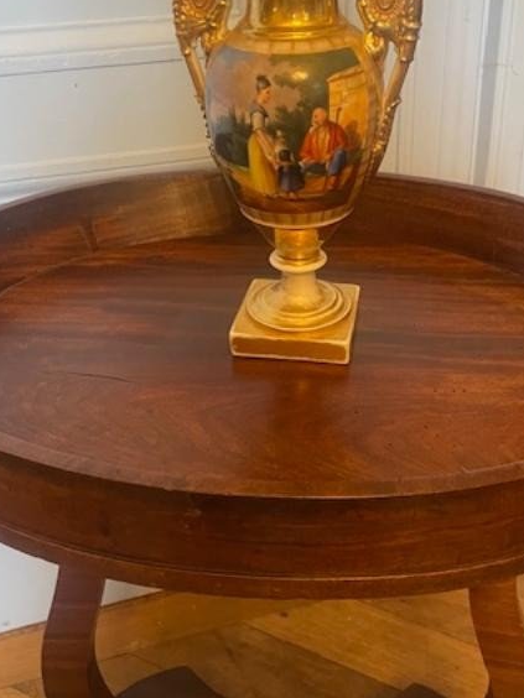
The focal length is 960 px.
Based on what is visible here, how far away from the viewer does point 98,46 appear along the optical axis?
3.19 feet

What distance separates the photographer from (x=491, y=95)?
1.09 m

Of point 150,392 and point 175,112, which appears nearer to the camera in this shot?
point 150,392

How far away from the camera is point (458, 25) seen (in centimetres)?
104

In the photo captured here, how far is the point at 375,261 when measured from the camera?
91cm

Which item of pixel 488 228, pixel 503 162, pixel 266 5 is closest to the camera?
pixel 266 5

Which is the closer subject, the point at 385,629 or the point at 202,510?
the point at 202,510

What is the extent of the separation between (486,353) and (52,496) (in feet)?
1.16

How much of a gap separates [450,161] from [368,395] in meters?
0.51

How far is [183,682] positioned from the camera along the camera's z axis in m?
1.16

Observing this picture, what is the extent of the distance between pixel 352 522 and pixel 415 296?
1.11 ft

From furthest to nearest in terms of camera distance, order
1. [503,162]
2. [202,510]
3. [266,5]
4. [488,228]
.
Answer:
1. [503,162]
2. [488,228]
3. [266,5]
4. [202,510]

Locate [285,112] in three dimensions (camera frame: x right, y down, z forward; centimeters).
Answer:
(2, -16, 64)

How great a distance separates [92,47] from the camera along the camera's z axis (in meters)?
0.97

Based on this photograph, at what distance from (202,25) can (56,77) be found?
1.01 ft

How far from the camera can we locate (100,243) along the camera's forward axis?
0.94m

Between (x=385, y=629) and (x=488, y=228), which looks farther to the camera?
(x=385, y=629)

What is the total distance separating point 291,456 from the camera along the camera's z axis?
2.10ft

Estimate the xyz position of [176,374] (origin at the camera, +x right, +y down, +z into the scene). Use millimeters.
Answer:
(-65, 19, 733)

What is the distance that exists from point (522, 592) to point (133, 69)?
84 cm

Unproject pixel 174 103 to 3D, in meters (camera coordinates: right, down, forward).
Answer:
(-0.09, -0.26, 1.03)

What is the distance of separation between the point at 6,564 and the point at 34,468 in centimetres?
71

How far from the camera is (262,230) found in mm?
791
